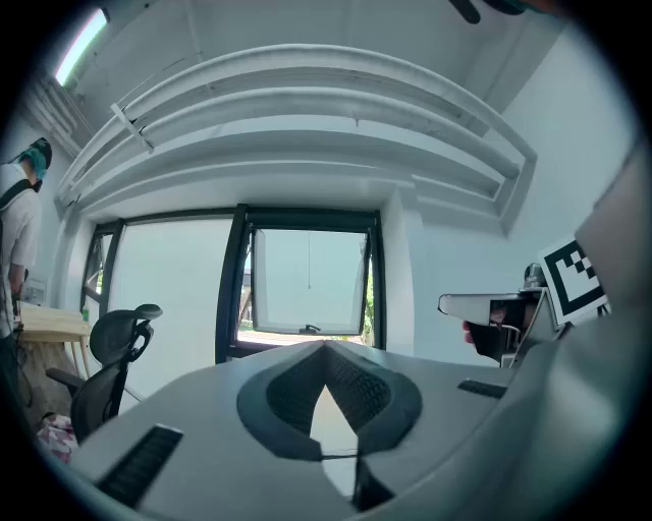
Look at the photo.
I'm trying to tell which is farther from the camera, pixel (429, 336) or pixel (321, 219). Pixel (321, 219) is further away.
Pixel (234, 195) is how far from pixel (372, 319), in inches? 45.8 inches or so.
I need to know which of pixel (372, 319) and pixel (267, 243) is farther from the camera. My answer is pixel (267, 243).
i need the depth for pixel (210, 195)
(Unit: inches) About 32.4 inches from the camera.
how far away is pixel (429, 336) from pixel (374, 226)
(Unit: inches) Looks like 28.2 inches.
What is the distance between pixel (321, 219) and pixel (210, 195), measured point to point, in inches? They're about 29.7 inches apart.
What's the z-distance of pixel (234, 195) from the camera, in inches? Estimated at 33.4 inches.
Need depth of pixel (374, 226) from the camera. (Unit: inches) Pixel (374, 226) sits about 38.9 inches away.
